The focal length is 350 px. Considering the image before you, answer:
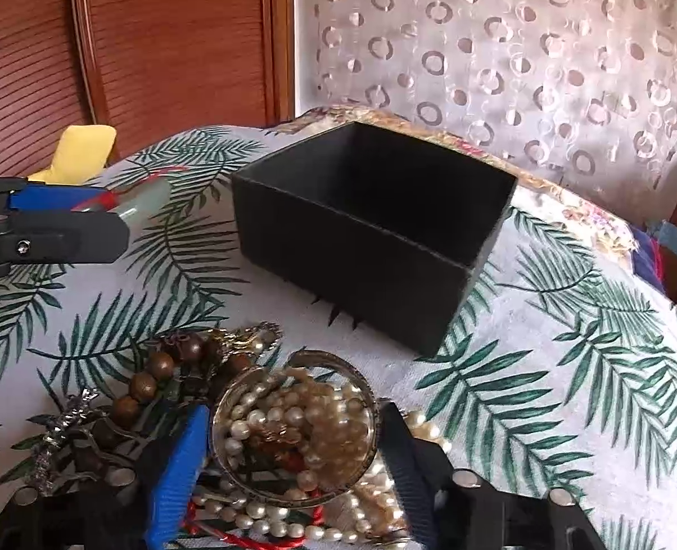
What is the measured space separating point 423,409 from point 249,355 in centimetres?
8.2

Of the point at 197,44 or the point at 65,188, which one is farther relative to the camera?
the point at 197,44

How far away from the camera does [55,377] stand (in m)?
0.134

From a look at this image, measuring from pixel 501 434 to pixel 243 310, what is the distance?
0.475 feet

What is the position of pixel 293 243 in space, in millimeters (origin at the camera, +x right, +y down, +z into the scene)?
(-22, -16, 173)

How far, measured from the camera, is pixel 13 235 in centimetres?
7.1

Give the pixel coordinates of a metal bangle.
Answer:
(295, 500)

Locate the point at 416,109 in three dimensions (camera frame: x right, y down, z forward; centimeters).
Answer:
(49.3, -101.4, 190.8)

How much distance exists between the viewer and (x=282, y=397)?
0.127m

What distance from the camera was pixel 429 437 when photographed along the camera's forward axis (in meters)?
0.122

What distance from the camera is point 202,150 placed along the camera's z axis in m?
0.356

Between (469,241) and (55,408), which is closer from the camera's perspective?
(55,408)

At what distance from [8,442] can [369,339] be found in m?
0.203

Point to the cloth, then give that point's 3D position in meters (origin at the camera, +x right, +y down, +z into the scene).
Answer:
(211, 305), at (-0.069, 0.016, 0.180)

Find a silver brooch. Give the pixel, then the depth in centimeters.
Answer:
(64, 433), 10.7 centimeters

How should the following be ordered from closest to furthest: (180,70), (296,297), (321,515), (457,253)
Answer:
(321,515) → (296,297) → (457,253) → (180,70)

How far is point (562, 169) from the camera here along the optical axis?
1637mm

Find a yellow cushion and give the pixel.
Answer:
(81, 153)

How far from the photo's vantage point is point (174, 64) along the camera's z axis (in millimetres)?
810

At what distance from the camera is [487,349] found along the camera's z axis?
17.0 cm

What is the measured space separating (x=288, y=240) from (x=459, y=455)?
13.0 cm
